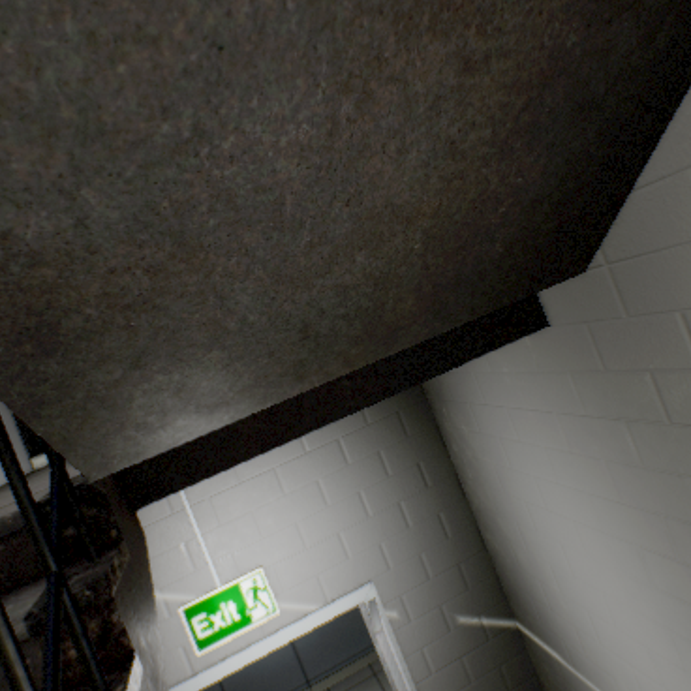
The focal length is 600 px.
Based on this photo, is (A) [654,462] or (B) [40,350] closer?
(B) [40,350]

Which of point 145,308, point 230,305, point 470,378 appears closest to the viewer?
point 145,308

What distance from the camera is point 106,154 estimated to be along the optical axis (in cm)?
78

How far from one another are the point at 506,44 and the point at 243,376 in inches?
34.6

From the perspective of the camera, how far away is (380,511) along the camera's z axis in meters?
3.60

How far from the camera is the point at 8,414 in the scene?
10.3ft

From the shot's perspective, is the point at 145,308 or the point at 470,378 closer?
the point at 145,308

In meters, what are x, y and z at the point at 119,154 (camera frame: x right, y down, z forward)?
(-0.30, -0.25, 0.79)

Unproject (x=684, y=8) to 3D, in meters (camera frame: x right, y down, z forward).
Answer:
(0.61, -0.61, 1.04)

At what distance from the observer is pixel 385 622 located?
3.56 m

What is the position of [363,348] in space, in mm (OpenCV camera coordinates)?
(49, 3, 1565)

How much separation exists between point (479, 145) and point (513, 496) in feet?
7.62

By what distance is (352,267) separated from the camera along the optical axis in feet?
4.07

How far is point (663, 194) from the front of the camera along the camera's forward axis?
4.70 feet

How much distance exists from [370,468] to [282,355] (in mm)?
2322

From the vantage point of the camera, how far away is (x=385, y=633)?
3.22m

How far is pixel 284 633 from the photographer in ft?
11.3

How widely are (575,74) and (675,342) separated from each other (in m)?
0.87

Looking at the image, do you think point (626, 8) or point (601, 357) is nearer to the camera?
point (626, 8)

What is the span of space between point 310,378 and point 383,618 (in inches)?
98.5

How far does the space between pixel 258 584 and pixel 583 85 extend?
10.1ft

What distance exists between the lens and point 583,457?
2269mm

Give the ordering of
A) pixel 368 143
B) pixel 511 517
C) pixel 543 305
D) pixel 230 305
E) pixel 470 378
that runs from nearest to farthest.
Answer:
1. pixel 368 143
2. pixel 230 305
3. pixel 543 305
4. pixel 470 378
5. pixel 511 517
